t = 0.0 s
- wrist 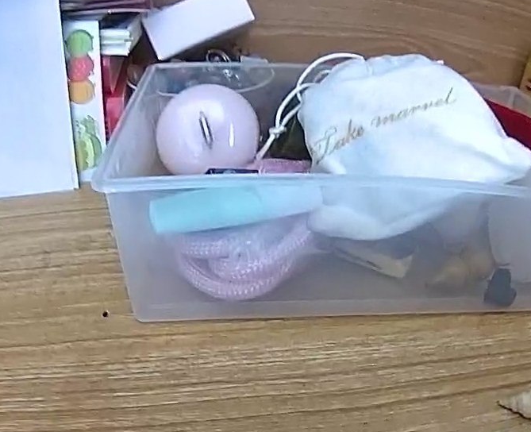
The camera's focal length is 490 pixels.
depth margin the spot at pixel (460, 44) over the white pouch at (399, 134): 22.0 centimetres
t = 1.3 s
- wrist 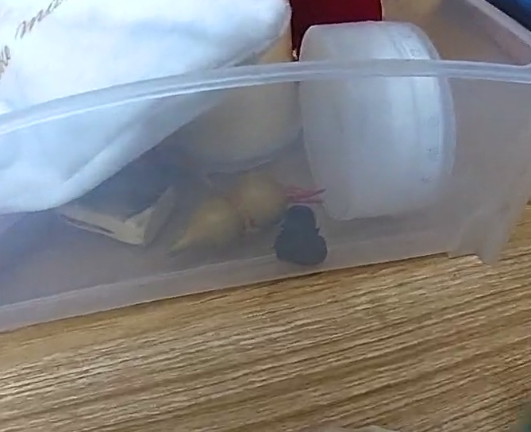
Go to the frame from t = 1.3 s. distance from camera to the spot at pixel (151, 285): 14.3 centimetres
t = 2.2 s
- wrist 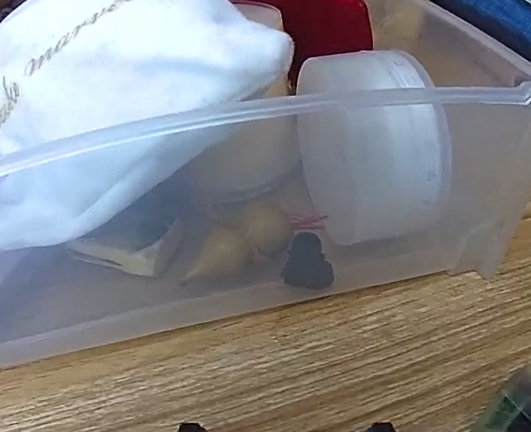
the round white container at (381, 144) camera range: 12.0 centimetres
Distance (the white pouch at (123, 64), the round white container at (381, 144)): 6.9 centimetres
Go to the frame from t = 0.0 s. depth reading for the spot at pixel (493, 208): 18.6 centimetres
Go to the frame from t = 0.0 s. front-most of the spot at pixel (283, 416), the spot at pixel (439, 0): the spot at pixel (283, 416)
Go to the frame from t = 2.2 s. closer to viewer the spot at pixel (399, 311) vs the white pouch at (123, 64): the white pouch at (123, 64)
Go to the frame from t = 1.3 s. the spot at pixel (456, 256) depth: 16.3 centimetres
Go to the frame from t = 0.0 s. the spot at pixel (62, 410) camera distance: 16.9 centimetres
